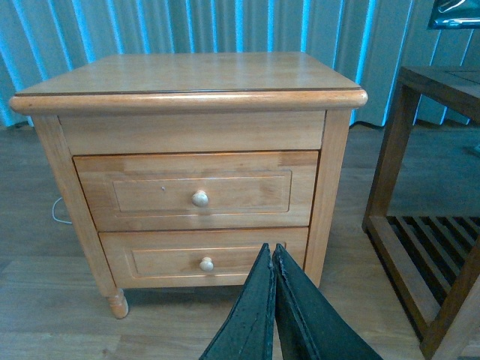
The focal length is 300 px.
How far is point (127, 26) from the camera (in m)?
1.387
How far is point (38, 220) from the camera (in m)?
0.986
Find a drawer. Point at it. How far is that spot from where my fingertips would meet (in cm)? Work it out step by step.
Where the fingertips would meet: at (263, 250), depth ≈ 10.0 cm
Drawer: at (136, 193), depth ≈ 47.3 cm
Ahead = object depth - fingertip depth = 47.3 - 10.0 = 37.3 cm
Right of the fingertips ≈ -17.3 cm
Down from the fingertips ≈ -0.7 cm
Straight-line distance = √(ahead² + right² + down²) = √(37.3² + (-17.3)² + (-0.7)²) = 41.1 cm
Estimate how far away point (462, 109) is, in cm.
47.5
